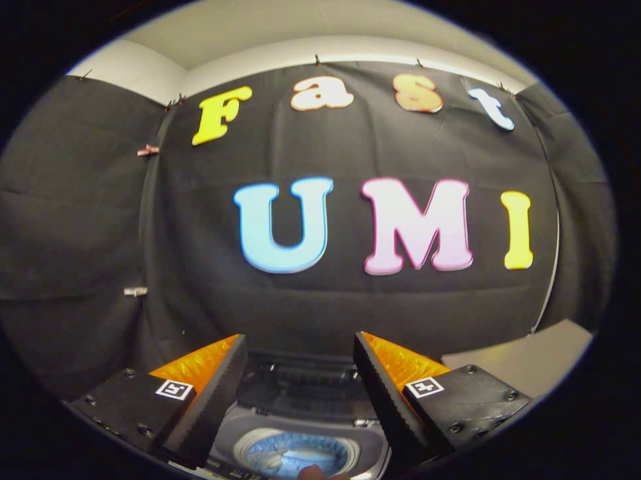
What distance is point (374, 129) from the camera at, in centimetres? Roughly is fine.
Close to 63 cm.
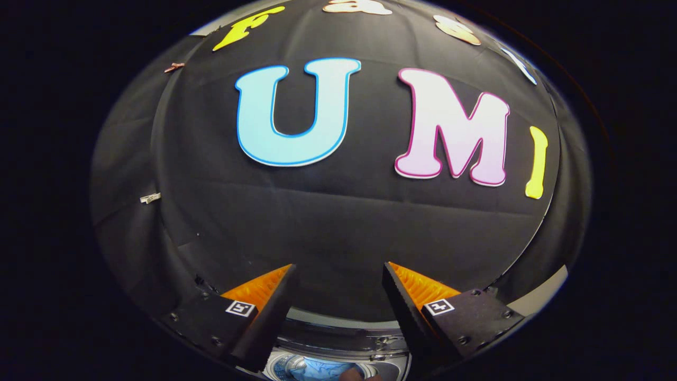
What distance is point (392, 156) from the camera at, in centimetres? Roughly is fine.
Close to 35 cm.
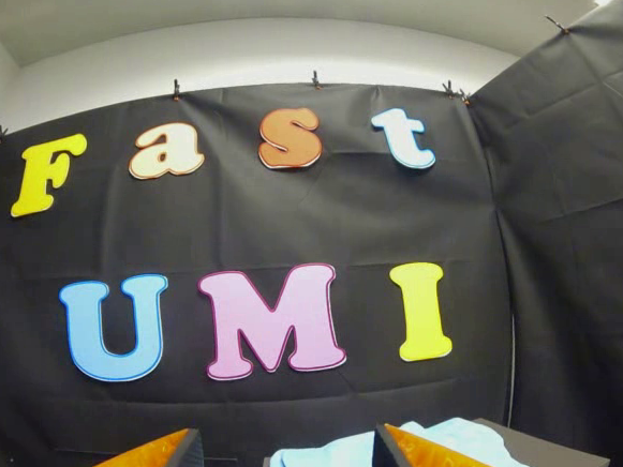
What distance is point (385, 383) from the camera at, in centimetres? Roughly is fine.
Close to 78 cm.
